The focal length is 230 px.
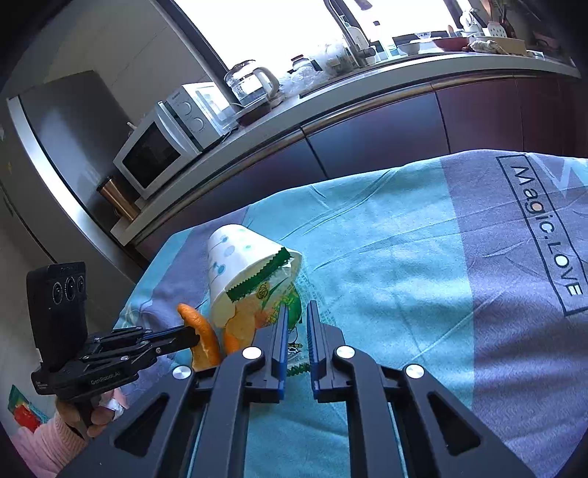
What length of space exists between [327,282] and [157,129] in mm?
773

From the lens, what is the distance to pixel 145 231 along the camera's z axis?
653 millimetres

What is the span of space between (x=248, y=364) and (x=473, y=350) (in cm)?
11.3

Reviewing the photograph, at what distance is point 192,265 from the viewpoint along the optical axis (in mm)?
314

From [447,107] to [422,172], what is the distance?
1.333 feet

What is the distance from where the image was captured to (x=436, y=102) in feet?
1.18

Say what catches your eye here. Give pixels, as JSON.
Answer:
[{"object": "clear snack wrapper", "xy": [290, 298]}]

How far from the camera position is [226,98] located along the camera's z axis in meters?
0.79

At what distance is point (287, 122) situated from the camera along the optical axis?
1.437ft

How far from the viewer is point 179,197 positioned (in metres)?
0.57

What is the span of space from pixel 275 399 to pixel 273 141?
1.690 feet

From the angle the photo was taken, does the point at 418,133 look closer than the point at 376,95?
No

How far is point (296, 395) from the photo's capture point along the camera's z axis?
0.12 metres

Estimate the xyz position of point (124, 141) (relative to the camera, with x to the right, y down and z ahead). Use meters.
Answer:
(-0.854, -0.564, 0.776)

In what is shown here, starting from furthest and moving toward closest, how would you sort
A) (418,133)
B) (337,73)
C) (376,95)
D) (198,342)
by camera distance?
(337,73), (418,133), (376,95), (198,342)

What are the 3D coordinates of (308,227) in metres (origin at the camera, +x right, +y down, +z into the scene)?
(0.013, -0.028, 0.230)

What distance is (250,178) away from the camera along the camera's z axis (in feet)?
1.75

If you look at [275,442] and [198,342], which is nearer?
[275,442]
